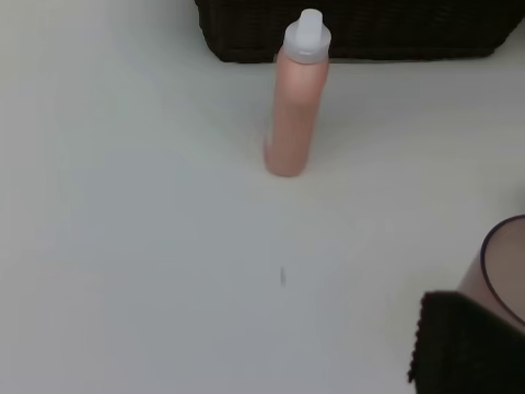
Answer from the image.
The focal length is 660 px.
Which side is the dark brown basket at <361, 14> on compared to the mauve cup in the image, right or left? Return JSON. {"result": "left"}
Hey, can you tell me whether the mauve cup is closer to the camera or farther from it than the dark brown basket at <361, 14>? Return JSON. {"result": "closer"}
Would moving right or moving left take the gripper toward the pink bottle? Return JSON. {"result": "right"}
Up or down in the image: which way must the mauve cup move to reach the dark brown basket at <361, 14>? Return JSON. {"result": "up"}
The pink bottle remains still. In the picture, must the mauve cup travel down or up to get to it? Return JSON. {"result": "up"}
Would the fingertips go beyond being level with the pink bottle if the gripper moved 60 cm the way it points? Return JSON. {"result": true}
